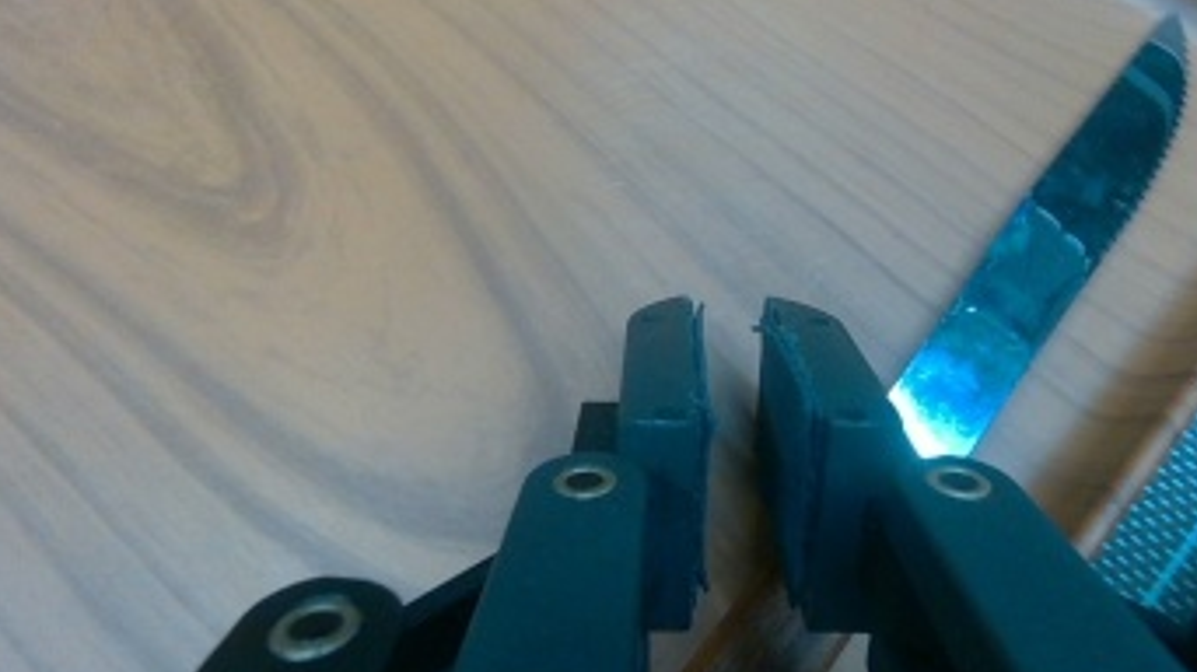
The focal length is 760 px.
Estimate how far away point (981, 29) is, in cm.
13.4
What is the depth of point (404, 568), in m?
0.103
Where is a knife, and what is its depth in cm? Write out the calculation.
Pixel: (1041, 260)
Endpoints: (1012, 211), (1096, 268)
Size in pixels = sqrt((1096 - 1012)**2 + (268 - 211)**2) = 102 px
True size ~ 1.5 cm
Depth = focal length * true size / size in pixels = 760 * 1.5 / 102 = 11.2 cm
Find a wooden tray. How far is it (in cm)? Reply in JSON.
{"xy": [337, 162], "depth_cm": 12.5}
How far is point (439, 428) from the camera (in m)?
0.110
